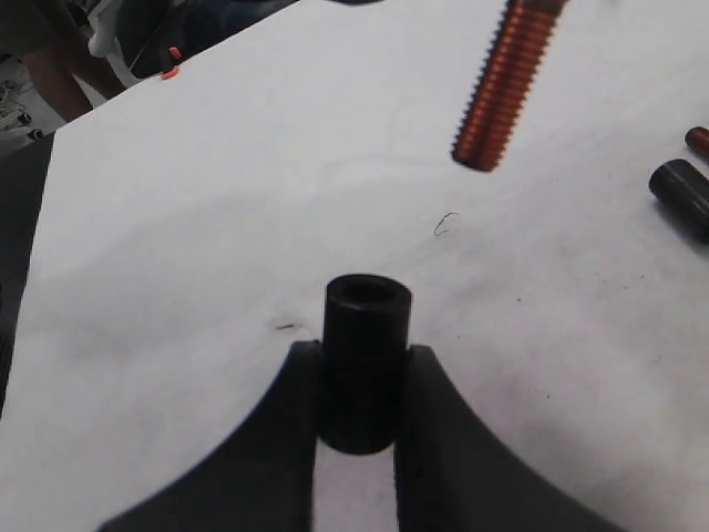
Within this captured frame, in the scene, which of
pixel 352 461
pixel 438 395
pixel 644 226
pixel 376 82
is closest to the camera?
pixel 438 395

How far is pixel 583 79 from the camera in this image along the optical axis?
306 mm

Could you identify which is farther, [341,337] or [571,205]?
[571,205]

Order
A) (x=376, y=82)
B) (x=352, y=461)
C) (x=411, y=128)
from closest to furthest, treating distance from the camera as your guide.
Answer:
(x=352, y=461) → (x=411, y=128) → (x=376, y=82)

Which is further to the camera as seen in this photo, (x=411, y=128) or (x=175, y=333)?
(x=411, y=128)

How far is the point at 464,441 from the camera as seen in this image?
0.263 feet

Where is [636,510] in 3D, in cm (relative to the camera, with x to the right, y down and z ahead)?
(8.0, 7.8, 15.9)

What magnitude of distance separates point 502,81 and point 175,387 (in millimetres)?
219

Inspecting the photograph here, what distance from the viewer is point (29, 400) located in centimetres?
28.9

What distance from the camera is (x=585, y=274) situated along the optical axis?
219 millimetres

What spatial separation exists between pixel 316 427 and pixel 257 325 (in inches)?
7.42

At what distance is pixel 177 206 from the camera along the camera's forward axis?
372mm

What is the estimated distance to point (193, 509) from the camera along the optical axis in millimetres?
63

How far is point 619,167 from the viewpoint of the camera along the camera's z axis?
0.252 m

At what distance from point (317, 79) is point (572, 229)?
0.857ft

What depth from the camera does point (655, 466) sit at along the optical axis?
0.541 ft

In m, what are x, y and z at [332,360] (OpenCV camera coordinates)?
(-0.005, 0.024, 0.109)

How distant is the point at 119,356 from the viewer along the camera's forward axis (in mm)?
288

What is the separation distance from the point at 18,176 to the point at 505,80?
1.788 ft

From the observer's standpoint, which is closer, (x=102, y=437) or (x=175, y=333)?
(x=102, y=437)

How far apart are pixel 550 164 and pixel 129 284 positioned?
0.249 meters

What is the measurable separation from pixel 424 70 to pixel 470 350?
0.756 ft

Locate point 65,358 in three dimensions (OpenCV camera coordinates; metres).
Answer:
(-0.162, 0.064, 0.302)
